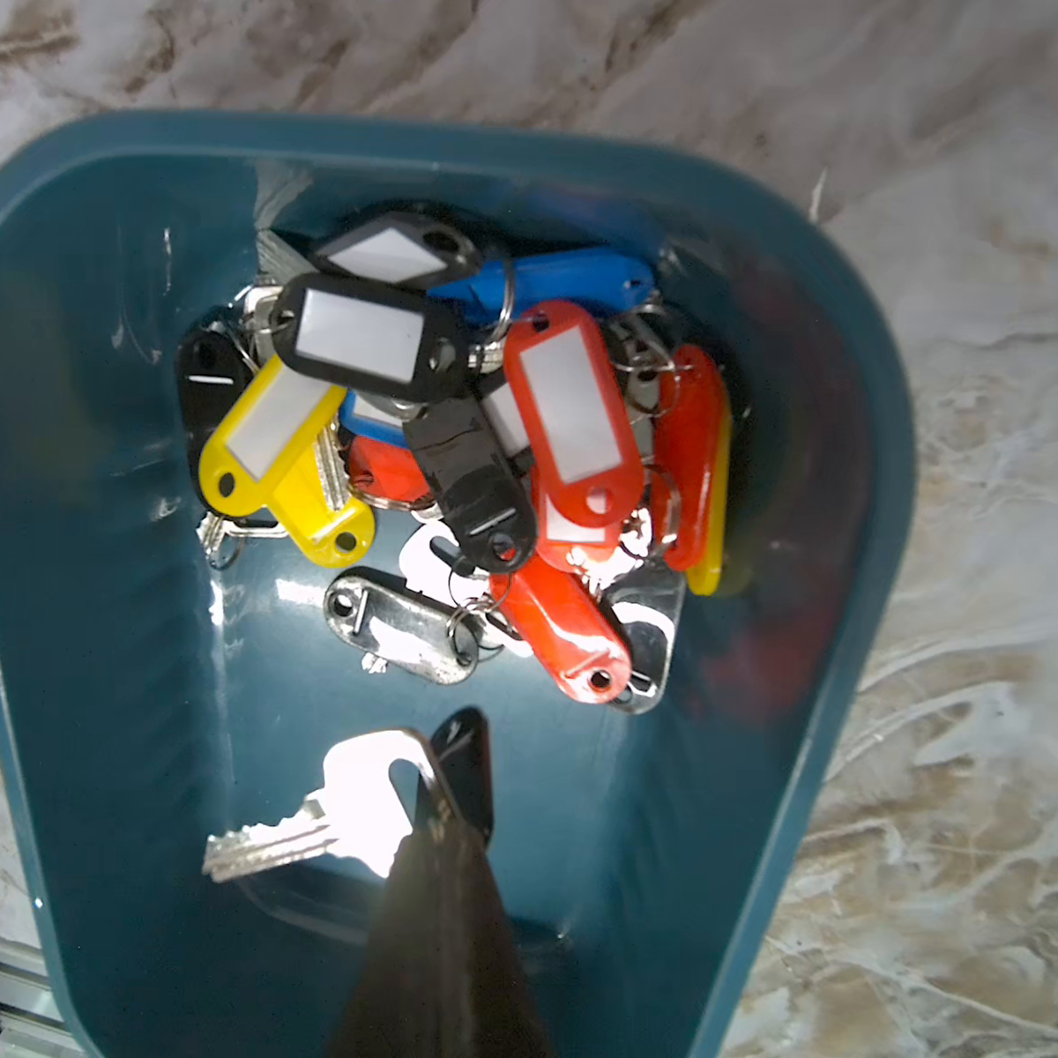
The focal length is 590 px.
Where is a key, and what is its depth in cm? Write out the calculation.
Location: (461, 439)
Edge pixels: (435, 404), (518, 569)
Size in pixels = √((518 − 435)² + (569 − 404)²) = 185 px
Physical size ≈ 4.3 cm
Depth = focal length × physical size ÷ size in pixels = 590 × 4.3 ÷ 185 = 13.7 cm
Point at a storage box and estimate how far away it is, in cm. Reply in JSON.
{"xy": [47, 551], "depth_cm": 13.2}
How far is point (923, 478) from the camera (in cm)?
14.3
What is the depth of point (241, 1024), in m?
0.190
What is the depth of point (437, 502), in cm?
15.0
